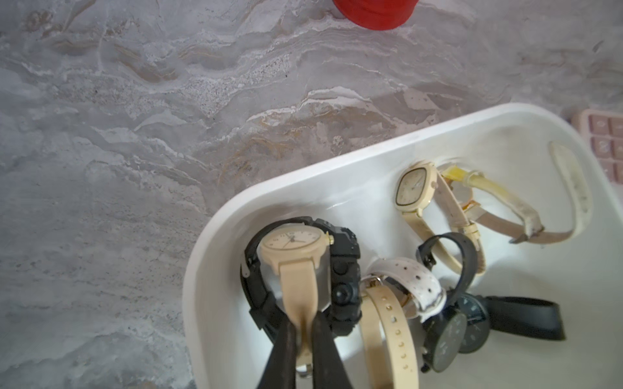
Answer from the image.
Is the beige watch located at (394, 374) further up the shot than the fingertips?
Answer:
No.
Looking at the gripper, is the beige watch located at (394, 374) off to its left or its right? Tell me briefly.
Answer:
Hmm, right.
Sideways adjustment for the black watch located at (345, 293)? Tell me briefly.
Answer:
Looks like 1.9cm right.
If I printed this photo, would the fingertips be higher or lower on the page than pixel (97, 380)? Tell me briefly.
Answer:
The fingertips are higher in the photo.
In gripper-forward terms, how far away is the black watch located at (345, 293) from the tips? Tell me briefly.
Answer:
1.4cm forward.
